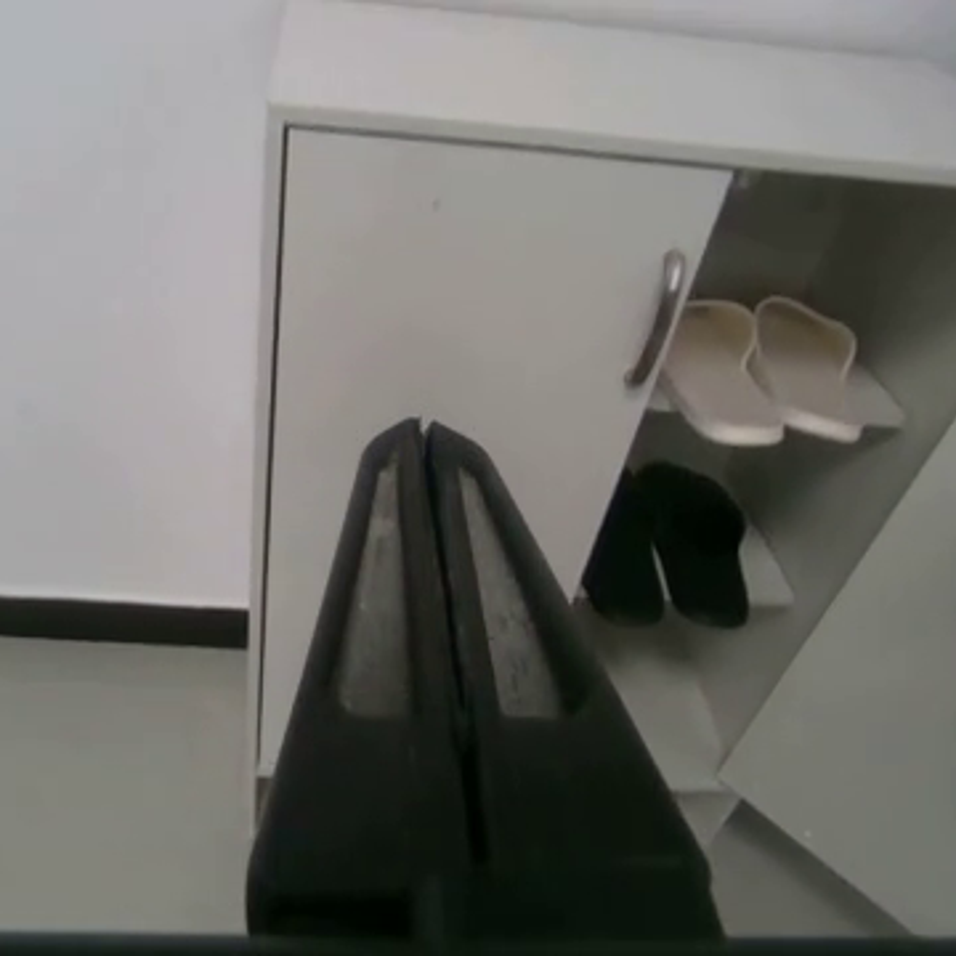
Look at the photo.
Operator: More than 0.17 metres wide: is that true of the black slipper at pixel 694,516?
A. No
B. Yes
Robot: A.
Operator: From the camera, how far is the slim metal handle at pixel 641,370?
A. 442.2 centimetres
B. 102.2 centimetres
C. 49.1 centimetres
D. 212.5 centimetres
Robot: C.
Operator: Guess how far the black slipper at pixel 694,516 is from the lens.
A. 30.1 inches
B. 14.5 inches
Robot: A.
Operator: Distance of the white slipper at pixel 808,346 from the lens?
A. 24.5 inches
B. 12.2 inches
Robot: A.
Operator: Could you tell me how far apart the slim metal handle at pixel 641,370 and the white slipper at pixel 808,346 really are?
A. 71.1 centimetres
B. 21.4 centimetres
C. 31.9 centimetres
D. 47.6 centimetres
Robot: B.
